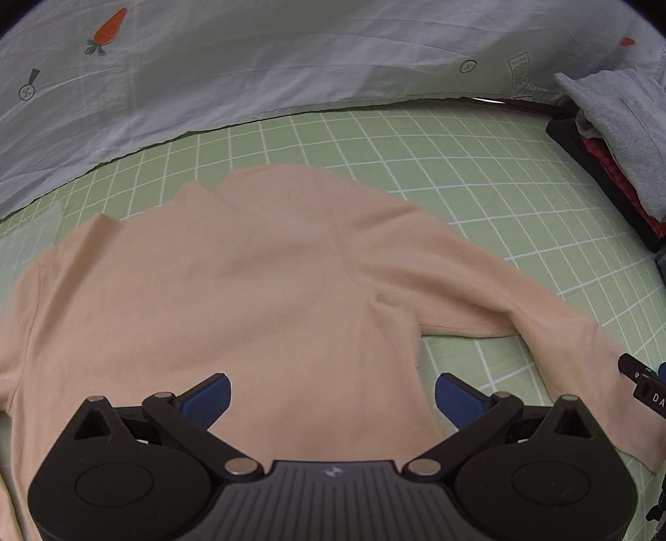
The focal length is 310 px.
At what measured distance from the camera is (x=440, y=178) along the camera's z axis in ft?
0.939

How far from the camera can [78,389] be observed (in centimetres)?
17.3

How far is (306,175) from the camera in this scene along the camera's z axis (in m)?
0.277

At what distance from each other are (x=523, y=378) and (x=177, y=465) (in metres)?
0.228

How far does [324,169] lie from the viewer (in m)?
0.283

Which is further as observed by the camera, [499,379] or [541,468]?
[499,379]

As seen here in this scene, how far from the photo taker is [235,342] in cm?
19.9

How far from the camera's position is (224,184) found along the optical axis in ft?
0.889

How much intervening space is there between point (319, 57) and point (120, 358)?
0.380 m

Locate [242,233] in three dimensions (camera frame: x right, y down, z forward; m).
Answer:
(-0.074, -0.057, 0.243)

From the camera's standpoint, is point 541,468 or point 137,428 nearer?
point 541,468

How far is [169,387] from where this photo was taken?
18.2cm

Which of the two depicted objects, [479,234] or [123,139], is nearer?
[479,234]

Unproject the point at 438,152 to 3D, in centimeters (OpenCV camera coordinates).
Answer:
(12.0, -17.1, 30.7)

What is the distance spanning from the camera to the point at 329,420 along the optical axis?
0.178 m

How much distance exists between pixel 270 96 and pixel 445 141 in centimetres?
22.0

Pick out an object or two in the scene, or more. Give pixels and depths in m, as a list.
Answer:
- green grid mat (416, 167): 0.291 m

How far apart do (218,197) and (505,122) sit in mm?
426
